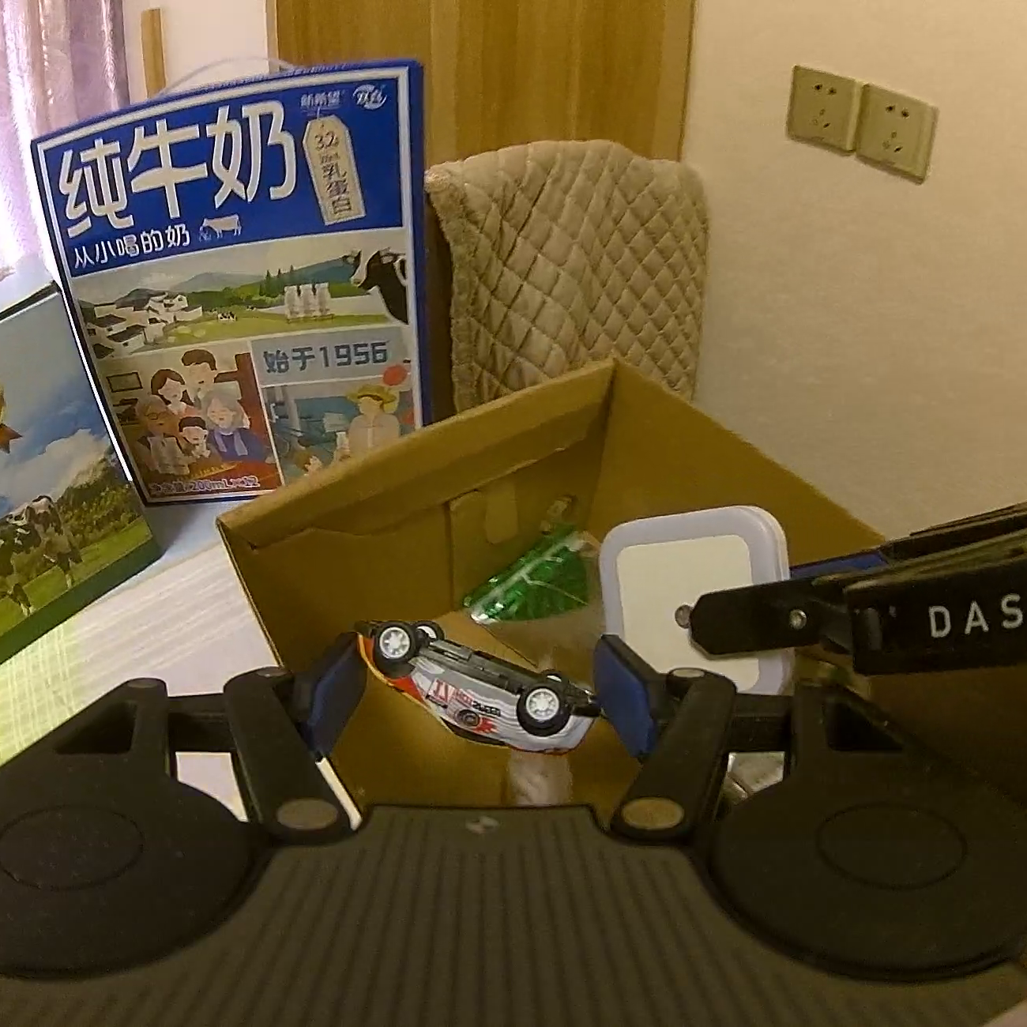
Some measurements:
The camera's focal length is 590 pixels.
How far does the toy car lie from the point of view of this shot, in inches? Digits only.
5.2
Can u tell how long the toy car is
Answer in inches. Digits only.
2.3
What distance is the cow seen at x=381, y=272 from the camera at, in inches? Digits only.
12.0
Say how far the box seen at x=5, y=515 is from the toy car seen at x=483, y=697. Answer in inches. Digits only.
11.7
